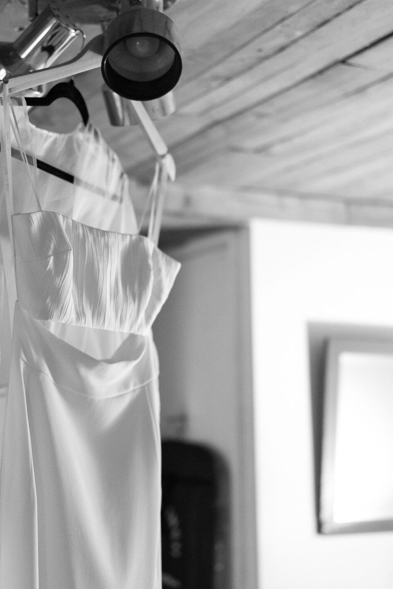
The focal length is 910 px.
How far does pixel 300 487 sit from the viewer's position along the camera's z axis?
2.74 meters

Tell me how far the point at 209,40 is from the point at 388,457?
166 cm

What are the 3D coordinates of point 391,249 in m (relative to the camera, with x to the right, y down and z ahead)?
(0.64, -0.15, 3.03)

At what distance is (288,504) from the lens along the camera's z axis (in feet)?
8.91

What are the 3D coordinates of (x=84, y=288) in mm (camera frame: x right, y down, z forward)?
(-170, -10, 1373)

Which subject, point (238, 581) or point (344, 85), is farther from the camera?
point (238, 581)

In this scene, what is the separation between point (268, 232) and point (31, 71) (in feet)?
5.02

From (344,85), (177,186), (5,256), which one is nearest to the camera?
(5,256)

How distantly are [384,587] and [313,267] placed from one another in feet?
3.29

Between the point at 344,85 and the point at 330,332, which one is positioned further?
the point at 330,332

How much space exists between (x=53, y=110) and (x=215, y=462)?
1.33m

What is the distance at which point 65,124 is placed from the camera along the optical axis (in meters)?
2.07

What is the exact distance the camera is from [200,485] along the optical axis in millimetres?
2863

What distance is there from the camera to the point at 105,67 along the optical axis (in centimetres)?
124

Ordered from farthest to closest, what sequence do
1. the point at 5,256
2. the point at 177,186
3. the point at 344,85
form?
the point at 177,186 > the point at 344,85 > the point at 5,256

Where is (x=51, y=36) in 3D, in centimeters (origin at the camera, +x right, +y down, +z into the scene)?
(-22, -40, 139)

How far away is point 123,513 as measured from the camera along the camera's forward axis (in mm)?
1412

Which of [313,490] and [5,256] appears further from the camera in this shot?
[313,490]

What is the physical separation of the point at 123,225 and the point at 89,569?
629mm

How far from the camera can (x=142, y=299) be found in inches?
58.0

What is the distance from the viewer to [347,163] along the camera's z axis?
2.53m

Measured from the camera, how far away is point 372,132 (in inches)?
88.8

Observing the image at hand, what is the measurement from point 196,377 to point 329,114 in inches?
45.8
